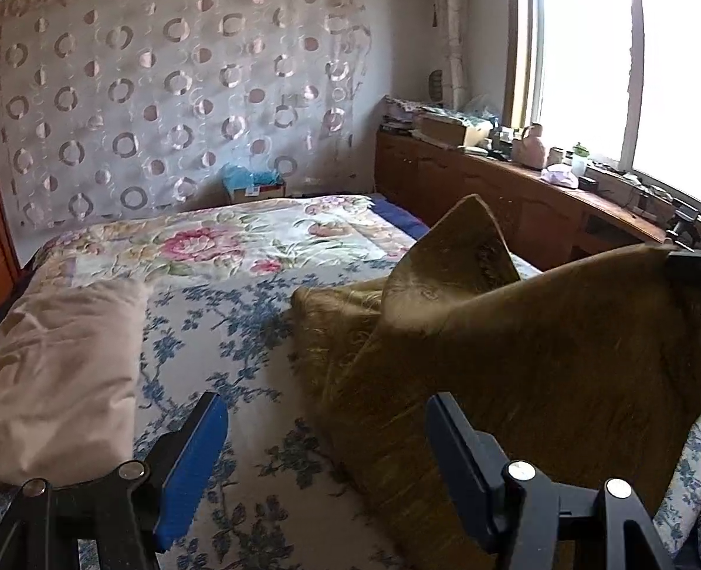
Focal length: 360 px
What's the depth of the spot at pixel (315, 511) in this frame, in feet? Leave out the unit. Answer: 0.6
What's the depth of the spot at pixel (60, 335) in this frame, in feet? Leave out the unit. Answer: 0.7
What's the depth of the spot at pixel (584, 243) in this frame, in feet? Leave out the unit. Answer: 4.0
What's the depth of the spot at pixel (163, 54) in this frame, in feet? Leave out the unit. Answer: 4.7
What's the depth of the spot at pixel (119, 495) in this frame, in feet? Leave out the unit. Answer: 0.2
